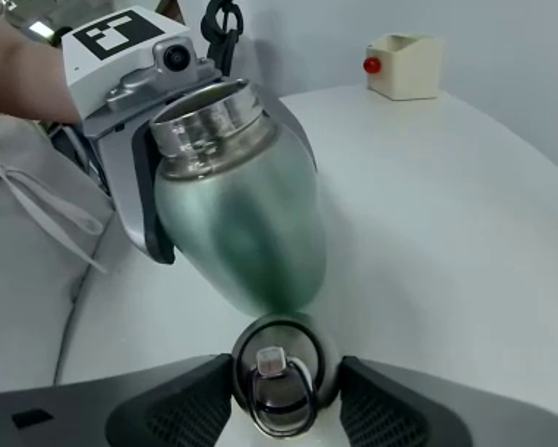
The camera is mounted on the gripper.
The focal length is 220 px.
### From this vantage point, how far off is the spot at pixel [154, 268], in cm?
About 19.8 cm.

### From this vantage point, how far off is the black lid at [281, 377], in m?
About 0.078 m.

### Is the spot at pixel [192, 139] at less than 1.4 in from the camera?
No.

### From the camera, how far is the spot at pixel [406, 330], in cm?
About 11.2 cm.

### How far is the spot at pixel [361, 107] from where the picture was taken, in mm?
About 344 mm.

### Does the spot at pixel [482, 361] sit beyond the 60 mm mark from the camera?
Yes.

